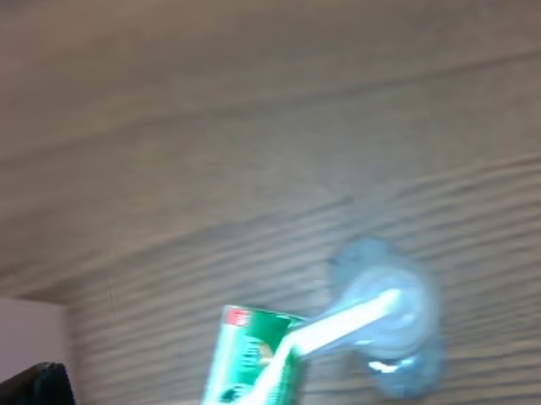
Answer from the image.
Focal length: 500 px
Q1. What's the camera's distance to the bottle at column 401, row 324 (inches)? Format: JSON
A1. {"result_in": 7.0}

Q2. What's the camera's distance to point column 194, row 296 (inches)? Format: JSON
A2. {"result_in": 14.2}

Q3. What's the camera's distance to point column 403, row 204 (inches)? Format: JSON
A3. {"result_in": 13.8}

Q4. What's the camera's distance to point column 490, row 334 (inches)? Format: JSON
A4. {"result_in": 12.5}

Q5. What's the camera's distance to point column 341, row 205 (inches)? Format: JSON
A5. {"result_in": 14.1}

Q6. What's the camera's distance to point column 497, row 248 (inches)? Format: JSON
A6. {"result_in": 13.0}

